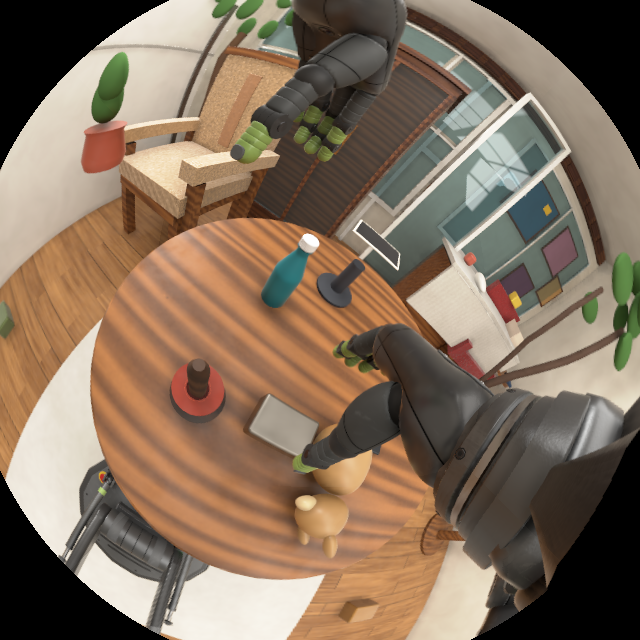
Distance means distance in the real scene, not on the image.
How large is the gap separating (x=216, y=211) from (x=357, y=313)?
158.3cm

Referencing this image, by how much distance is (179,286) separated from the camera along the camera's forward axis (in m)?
0.338

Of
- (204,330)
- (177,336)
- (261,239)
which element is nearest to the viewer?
(177,336)

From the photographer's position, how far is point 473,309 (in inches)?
50.82

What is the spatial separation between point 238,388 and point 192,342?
109mm

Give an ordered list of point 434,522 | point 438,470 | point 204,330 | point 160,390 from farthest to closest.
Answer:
point 434,522 → point 204,330 → point 160,390 → point 438,470

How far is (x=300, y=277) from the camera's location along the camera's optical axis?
0.373m

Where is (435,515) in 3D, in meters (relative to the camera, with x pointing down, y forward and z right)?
(1.658, 1.066, 0.980)

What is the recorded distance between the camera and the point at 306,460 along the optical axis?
12.4cm

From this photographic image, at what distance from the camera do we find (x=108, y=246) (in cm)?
82.3

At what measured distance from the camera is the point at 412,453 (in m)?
0.067

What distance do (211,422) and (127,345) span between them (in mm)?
184

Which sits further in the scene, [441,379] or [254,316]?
[254,316]

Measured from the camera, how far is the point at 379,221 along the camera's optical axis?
196.5cm

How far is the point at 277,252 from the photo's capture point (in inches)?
20.62

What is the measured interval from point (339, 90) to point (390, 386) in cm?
22.4

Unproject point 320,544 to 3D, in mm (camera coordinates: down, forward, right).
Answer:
(395, 225, 1)

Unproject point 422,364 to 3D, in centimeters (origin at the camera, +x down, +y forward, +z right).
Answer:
(2.0, 8.7, 4.6)

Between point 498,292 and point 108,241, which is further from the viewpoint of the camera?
point 498,292

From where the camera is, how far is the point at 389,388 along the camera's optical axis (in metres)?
0.093

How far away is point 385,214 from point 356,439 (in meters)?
2.212

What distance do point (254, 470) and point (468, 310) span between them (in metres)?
1.627

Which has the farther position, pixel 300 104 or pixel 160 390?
pixel 160 390
